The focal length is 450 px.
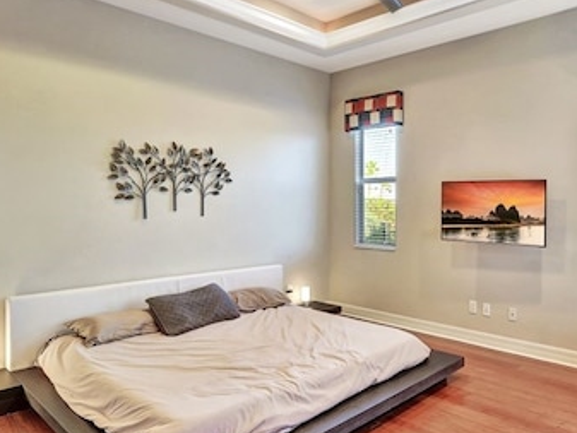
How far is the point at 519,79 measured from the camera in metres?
3.99

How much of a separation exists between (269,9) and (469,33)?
6.65ft

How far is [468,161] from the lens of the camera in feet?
14.6

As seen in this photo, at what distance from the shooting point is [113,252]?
4390 mm

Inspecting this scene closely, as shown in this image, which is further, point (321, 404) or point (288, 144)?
point (288, 144)

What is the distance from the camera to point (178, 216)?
15.6 feet

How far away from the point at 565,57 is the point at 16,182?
4.69 meters

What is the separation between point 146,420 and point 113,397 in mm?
373

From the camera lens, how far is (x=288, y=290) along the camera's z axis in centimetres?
561

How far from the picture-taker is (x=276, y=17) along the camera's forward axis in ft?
15.1

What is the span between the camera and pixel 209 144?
16.2 ft

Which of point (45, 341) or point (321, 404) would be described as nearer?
point (321, 404)

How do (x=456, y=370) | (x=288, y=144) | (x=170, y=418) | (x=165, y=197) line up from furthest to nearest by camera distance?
(x=288, y=144) > (x=165, y=197) > (x=456, y=370) > (x=170, y=418)

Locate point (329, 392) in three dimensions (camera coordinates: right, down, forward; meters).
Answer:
(0.28, 1.10, 2.79)

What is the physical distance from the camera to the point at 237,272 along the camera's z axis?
4.96 metres

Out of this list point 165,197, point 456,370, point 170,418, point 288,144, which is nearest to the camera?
point 170,418

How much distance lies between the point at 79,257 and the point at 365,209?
3113 millimetres

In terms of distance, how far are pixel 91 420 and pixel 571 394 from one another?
3220mm

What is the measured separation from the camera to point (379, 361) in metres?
3.12

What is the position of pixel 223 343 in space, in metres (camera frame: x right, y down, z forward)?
(-0.45, 0.96, 3.57)

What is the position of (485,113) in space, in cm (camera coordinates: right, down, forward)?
(203, -106, 430)

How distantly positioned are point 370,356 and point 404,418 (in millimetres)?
469

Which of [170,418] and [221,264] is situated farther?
[221,264]
